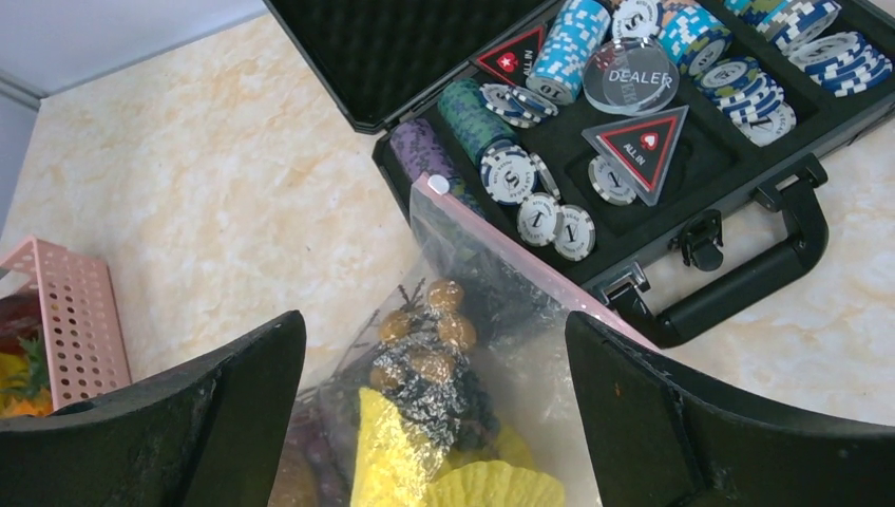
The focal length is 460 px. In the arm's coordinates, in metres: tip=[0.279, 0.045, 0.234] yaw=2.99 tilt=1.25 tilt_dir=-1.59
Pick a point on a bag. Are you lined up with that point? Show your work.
Bag: pixel (439, 421)
Spot straight below the gripper: (538, 373)
Gap right in the image: about -0.056 m
Gap up in the image: about -0.030 m
Image right, in the arm's axes = (cos(yaw), sin(yaw)) = (cos(2.99), sin(2.99)) = (-0.989, 0.151)
Image up, in the arm's axes = (-sin(yaw), cos(yaw)) = (-0.151, -0.989)
Move = gap right * image right + gap up * image up = -0.056 * (-0.989, 0.151) + (-0.030) * (-0.151, -0.989) = (0.060, 0.021) m
Target = tip + move = (0.279, 0.045) + (0.060, 0.021) = (0.339, 0.066) m
Distance to move = sqrt(0.060^2 + 0.021^2) = 0.064 m
Lined up (within 0.02 m)? 0.064 >= 0.02, so no
